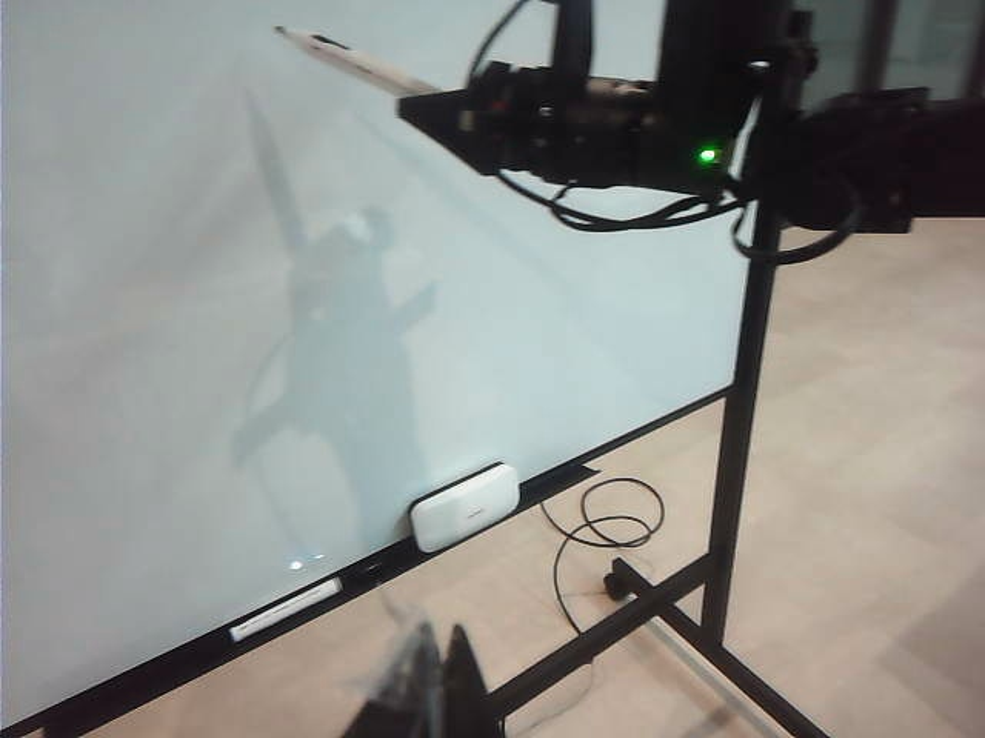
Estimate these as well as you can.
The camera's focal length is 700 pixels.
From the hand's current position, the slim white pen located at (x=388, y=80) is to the left.
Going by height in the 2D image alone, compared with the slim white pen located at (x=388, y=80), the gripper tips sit lower.
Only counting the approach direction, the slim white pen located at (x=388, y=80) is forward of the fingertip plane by 16 inches.
